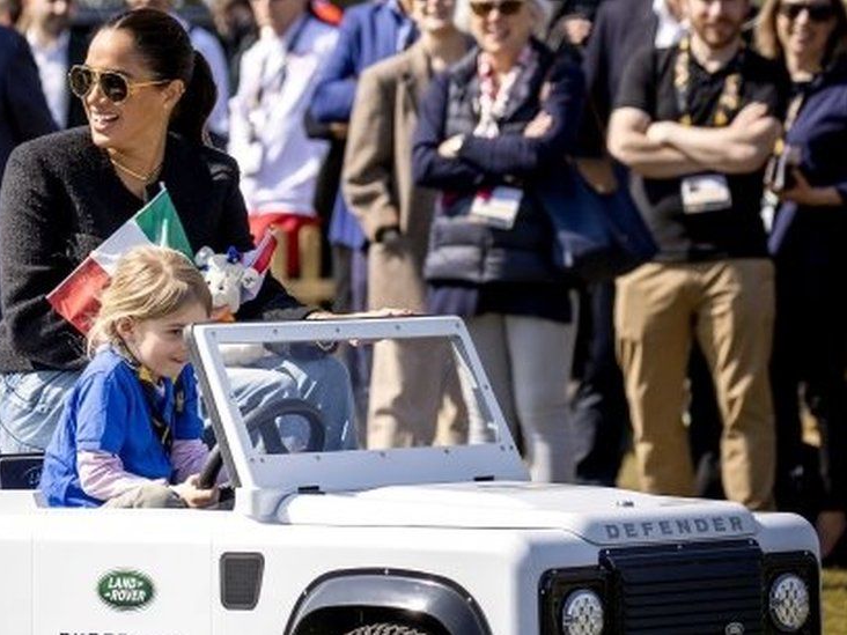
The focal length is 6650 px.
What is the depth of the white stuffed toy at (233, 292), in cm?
1670.3
